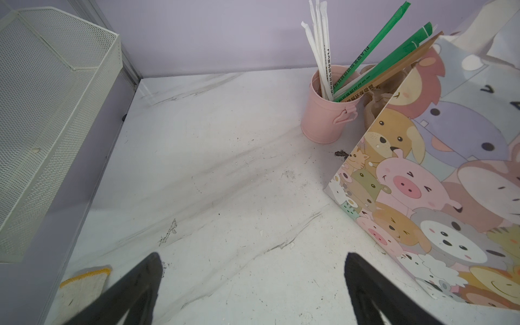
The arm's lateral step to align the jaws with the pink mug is 13.8 cm to the right.
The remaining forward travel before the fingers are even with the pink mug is 27.1 cm.
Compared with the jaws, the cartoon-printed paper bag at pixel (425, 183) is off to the right.
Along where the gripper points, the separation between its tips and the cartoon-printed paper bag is 8.1 cm.
